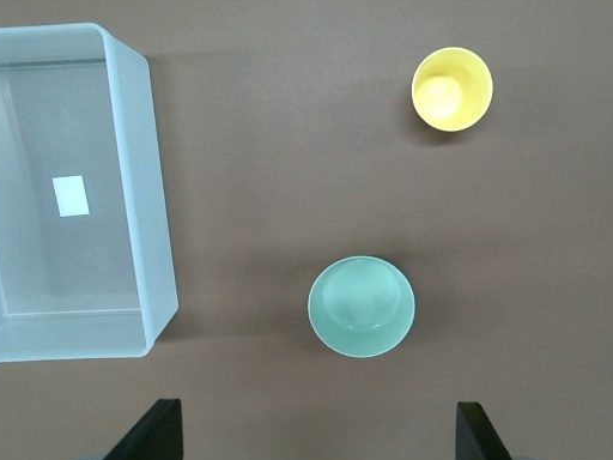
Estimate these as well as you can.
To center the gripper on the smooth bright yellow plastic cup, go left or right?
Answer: Right, as far as I can tell.
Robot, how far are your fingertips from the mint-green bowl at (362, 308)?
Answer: 16.3 inches.
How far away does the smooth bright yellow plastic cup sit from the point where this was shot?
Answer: 20.3 inches from the camera.
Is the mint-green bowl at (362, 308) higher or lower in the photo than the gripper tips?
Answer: In the photo, the mint-green bowl at (362, 308) appears higher than the gripper tips.
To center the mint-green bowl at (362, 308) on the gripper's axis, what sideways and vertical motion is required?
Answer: Shift 0.9 inches right and 2.6 inches down.
